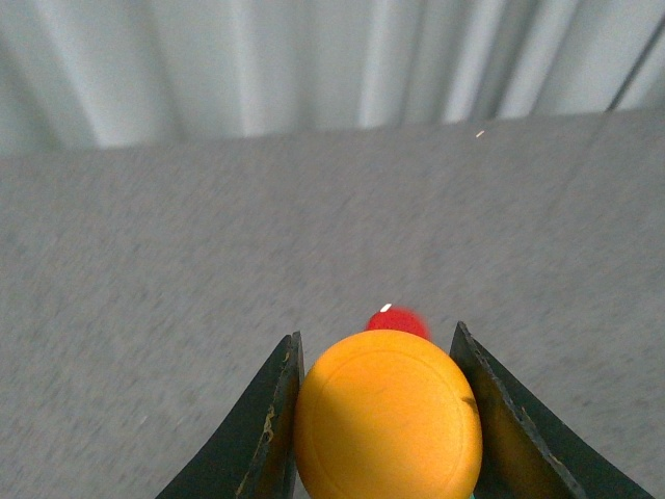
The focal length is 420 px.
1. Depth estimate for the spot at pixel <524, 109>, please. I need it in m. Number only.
0.534
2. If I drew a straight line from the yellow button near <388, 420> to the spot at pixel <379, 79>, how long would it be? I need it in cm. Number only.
46.1
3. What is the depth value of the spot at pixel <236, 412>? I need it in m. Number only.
0.071
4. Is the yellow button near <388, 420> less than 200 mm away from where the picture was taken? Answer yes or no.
yes
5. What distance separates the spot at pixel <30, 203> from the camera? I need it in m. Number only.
0.404
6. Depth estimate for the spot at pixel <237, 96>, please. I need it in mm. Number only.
457
